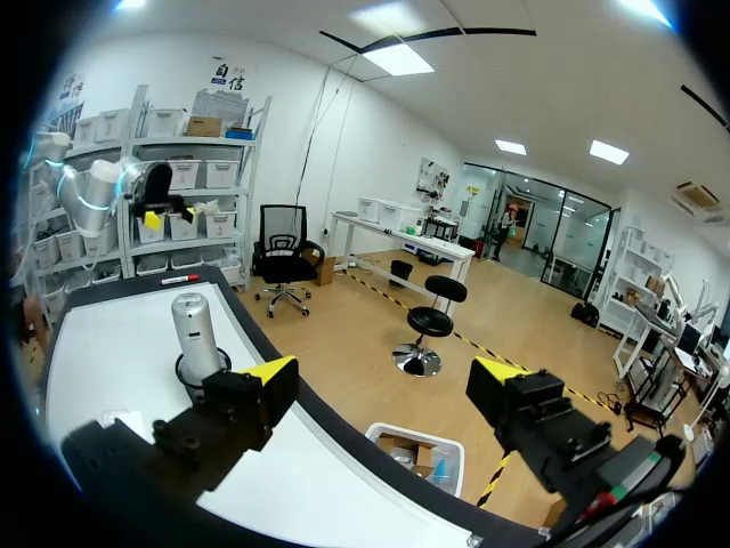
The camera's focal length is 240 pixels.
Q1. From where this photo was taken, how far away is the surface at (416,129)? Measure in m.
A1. 3.80 m.

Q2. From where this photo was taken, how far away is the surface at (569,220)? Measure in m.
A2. 4.37 m.

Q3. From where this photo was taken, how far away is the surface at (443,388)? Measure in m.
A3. 1.46 m.

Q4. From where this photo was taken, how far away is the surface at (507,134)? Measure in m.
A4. 3.38 m.

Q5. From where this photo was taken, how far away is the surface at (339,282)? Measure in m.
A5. 2.77 m.

